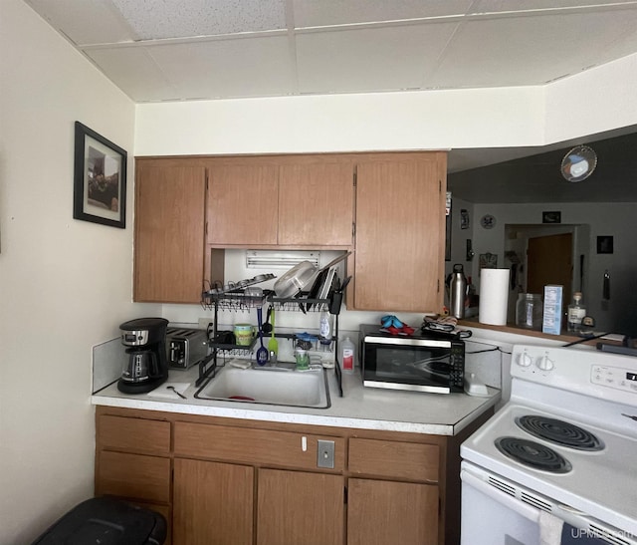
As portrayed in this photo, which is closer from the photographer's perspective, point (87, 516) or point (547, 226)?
point (87, 516)

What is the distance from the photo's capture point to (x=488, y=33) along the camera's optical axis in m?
1.08

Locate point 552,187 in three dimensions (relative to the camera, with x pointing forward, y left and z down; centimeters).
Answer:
(278, -248, -90)

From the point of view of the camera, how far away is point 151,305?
175cm

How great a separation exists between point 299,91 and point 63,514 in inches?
91.5

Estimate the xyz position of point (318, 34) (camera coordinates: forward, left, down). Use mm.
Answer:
(1087, 2, -986)

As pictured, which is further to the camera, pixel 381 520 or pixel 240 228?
pixel 240 228

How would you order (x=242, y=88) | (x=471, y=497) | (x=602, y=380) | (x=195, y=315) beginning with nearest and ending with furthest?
(x=471, y=497) < (x=602, y=380) < (x=242, y=88) < (x=195, y=315)

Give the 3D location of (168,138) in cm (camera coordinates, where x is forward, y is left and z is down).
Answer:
(155, 89, -79)

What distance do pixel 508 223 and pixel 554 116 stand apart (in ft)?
8.16

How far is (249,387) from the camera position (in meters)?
1.60

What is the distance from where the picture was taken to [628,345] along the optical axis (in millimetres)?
1163

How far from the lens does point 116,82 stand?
1.39 meters

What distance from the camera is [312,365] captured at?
5.36 feet

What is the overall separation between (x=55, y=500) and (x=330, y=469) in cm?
118

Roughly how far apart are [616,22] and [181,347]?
2479mm

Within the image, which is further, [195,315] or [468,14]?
[195,315]

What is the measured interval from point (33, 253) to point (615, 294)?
221 inches

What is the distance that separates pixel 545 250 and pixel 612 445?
3.53m

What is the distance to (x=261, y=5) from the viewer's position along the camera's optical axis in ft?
3.18

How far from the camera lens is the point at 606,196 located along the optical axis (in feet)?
10.4

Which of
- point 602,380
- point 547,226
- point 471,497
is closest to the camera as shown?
point 471,497

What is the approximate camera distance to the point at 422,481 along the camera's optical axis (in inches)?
43.5
